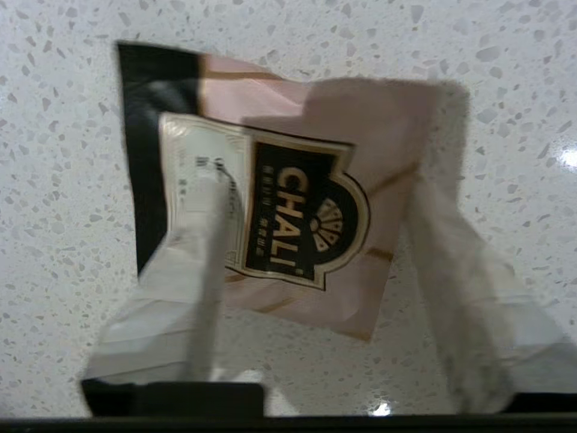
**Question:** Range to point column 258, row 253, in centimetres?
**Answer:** roughly 12.3 centimetres

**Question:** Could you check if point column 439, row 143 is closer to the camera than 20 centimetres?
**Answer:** yep

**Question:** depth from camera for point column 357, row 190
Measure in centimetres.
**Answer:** roughly 11.1 centimetres

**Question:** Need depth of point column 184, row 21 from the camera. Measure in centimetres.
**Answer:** roughly 9.9 centimetres

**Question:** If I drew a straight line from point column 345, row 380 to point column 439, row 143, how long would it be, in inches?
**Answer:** roughly 3.8 inches

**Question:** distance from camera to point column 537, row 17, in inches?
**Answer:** roughly 3.5 inches

